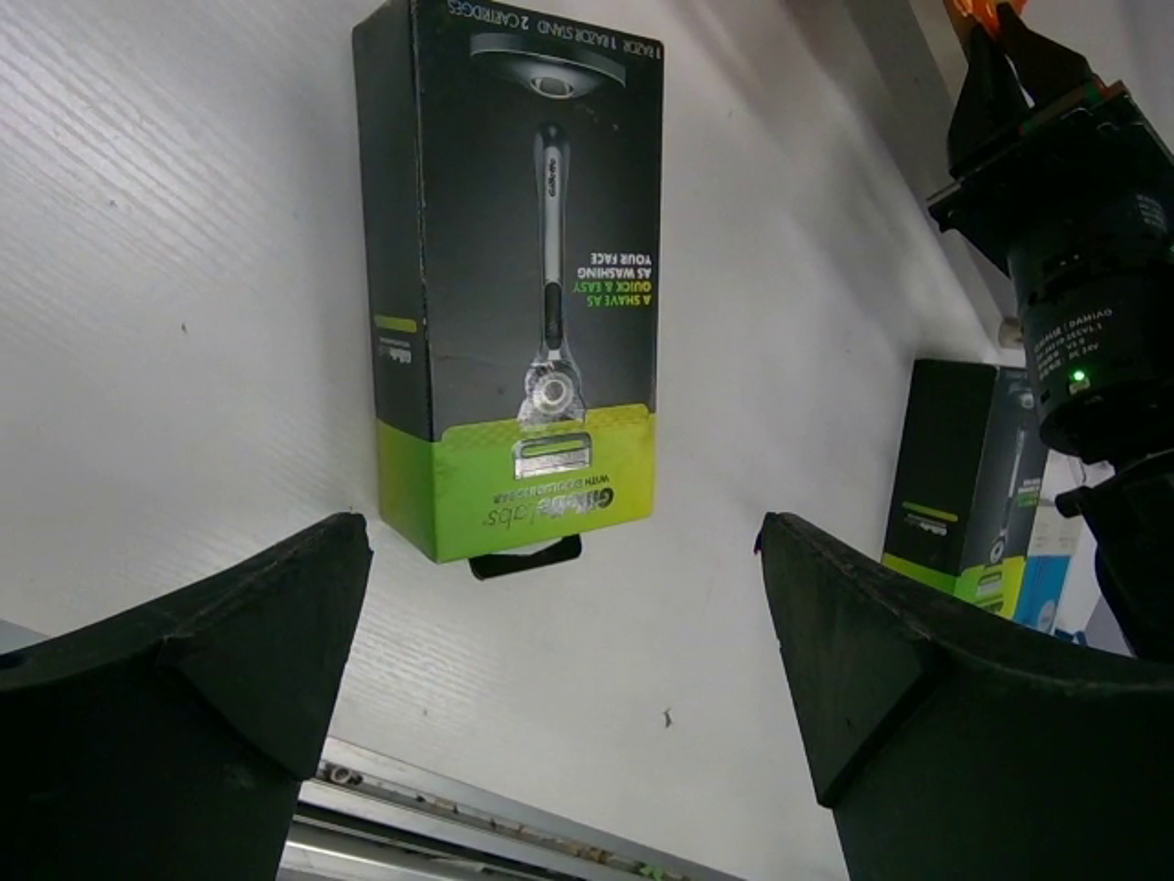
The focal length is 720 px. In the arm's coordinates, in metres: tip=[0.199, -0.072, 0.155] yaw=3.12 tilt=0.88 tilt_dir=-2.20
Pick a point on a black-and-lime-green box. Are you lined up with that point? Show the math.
Black-and-lime-green box: pixel (973, 463)
Going straight down, the gripper lands at: (352, 427)
Offset right in the picture: about 0.366 m
Offset up in the picture: about -0.056 m
Picture right, in the arm's axes = (cos(yaw), sin(yaw)) = (cos(3.12), sin(3.12)) = (-1.000, 0.022)
Picture up, in the arm's axes = (-sin(yaw), cos(yaw)) = (-0.022, -1.000)
Move = offset right * picture right + offset up * picture up = 0.366 * (-1.000, 0.022) + (-0.056) * (-0.022, -1.000) = (-0.365, 0.064) m
New position = tip + move = (0.199, -0.072) + (-0.365, 0.064) = (-0.166, -0.008) m
Length of the move = sqrt((-0.365)^2 + 0.064^2) = 0.371 m
Lined up (within 0.02 m)? 0.371 >= 0.02, so no
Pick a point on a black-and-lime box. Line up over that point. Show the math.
Black-and-lime box: pixel (510, 120)
Going straight down, the gripper lands at: (352, 427)
Offset right in the picture: about 0.041 m
Offset up in the picture: about 0.102 m
Picture right, in the arm's axes = (cos(yaw), sin(yaw)) = (cos(3.12), sin(3.12)) = (-1.000, 0.022)
Picture up, in the arm's axes = (-sin(yaw), cos(yaw)) = (-0.022, -1.000)
Move = offset right * picture right + offset up * picture up = 0.041 * (-1.000, 0.022) + 0.102 * (-0.022, -1.000) = (-0.043, -0.101) m
New position = tip + move = (0.199, -0.072) + (-0.043, -0.101) = (0.156, -0.173) m
Length of the move = sqrt((-0.043)^2 + (-0.101)^2) = 0.110 m
Lined up to begin with (within 0.02 m)? 0.110 >= 0.02, so no
